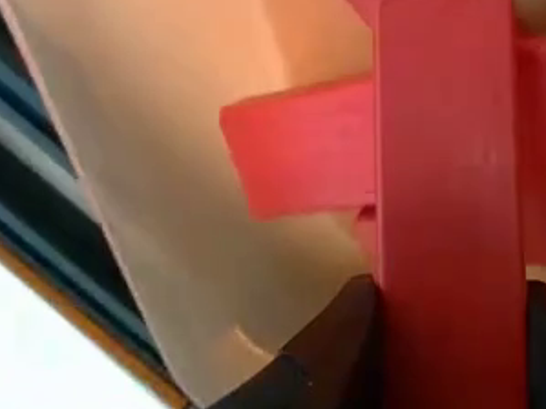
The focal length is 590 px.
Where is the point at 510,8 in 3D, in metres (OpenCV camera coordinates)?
(0.037, -0.031, 0.087)

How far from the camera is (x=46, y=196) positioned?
0.800ft

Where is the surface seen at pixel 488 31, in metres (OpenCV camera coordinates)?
(0.033, -0.027, 0.087)

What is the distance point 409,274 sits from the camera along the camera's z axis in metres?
0.09

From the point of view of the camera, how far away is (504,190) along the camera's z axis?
85mm

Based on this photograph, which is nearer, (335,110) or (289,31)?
(335,110)

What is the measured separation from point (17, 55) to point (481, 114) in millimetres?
166

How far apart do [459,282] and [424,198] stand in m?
0.01

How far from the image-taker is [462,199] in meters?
0.09

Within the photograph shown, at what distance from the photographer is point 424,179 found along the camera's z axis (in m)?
0.09

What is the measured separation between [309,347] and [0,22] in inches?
7.11

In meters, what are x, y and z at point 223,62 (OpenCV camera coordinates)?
(-0.012, -0.038, 0.165)

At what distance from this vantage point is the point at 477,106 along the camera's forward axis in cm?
8.7

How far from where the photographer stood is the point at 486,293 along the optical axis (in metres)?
0.09

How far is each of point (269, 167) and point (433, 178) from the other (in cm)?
5.3

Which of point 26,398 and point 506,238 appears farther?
point 26,398

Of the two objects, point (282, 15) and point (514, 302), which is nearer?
point (514, 302)

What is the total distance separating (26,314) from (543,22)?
23.9cm

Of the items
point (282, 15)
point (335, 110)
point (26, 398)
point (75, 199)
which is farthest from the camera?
point (26, 398)

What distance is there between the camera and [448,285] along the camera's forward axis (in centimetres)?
8.7

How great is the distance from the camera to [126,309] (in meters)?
0.23

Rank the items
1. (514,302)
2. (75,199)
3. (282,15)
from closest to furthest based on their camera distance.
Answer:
(514,302) → (282,15) → (75,199)

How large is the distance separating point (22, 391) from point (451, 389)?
10.69 inches
